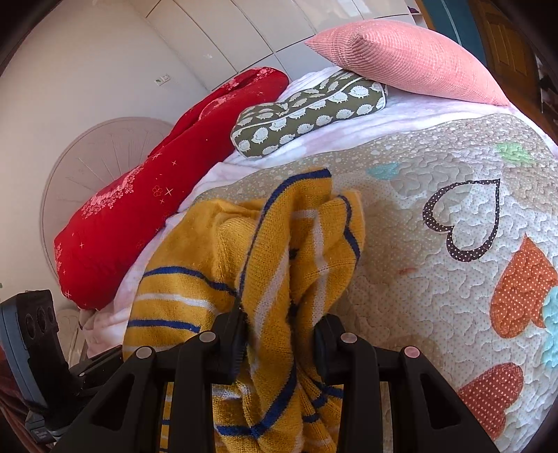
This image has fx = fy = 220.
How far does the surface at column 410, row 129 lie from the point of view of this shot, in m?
The depth is 0.303 m.

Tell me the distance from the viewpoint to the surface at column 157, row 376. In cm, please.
Somewhere near 6.1 cm.

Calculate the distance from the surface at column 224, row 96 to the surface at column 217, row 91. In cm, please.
Just about 13.2 cm.

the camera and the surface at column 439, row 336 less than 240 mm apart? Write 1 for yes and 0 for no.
1

